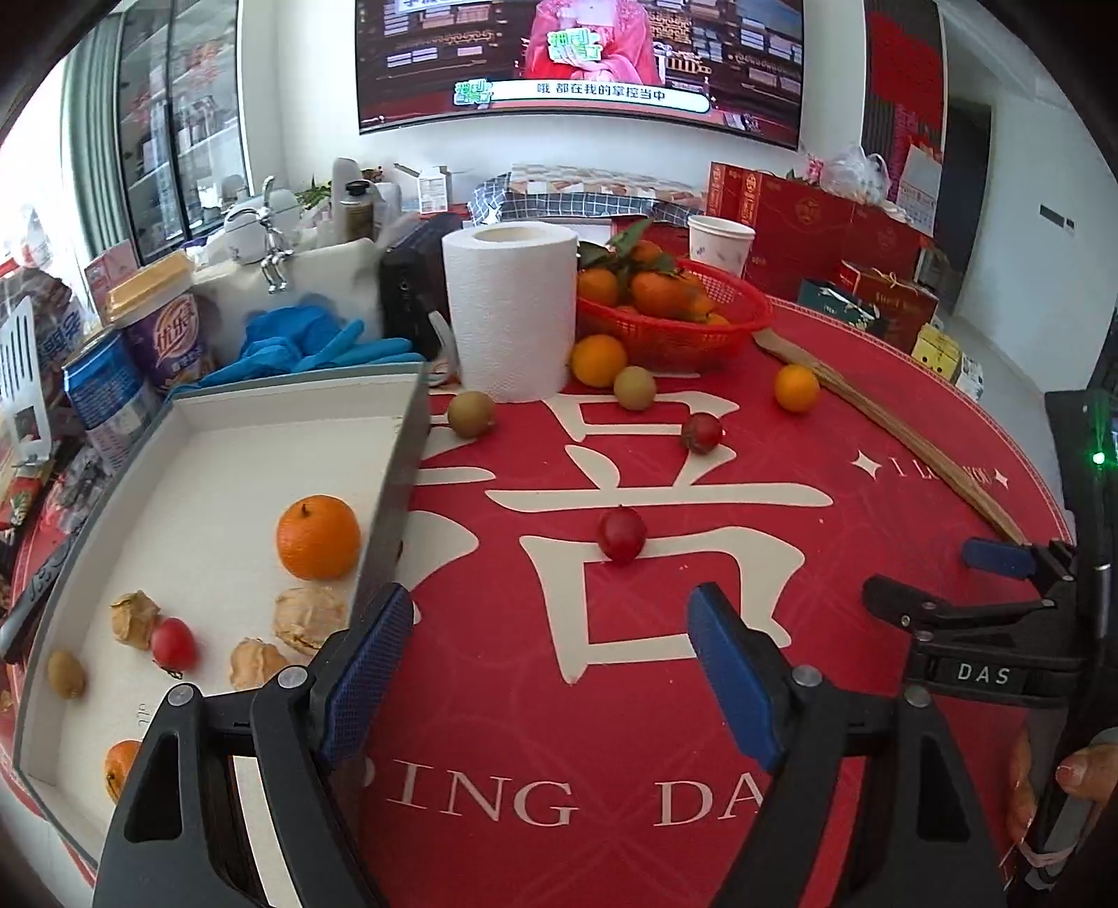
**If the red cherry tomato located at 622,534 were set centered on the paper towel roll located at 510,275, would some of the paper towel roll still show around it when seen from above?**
Yes.

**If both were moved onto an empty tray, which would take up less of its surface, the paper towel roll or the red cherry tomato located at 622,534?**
The red cherry tomato.

